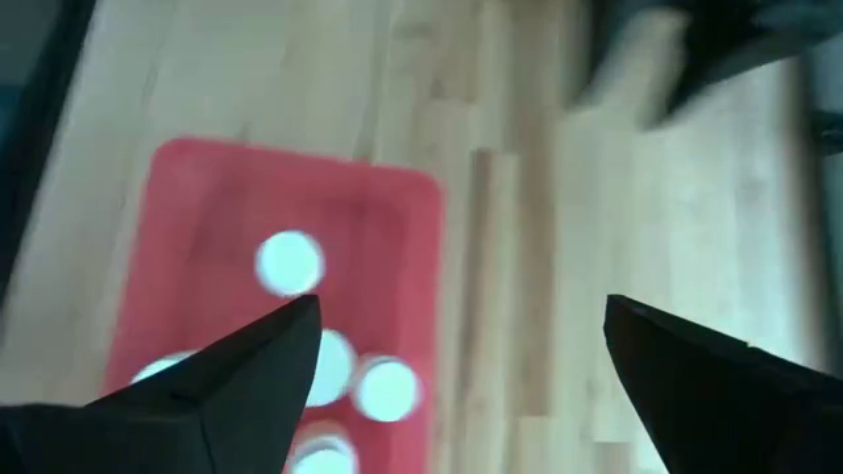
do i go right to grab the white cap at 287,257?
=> no
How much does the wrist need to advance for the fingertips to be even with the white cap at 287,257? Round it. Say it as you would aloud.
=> fourteen centimetres
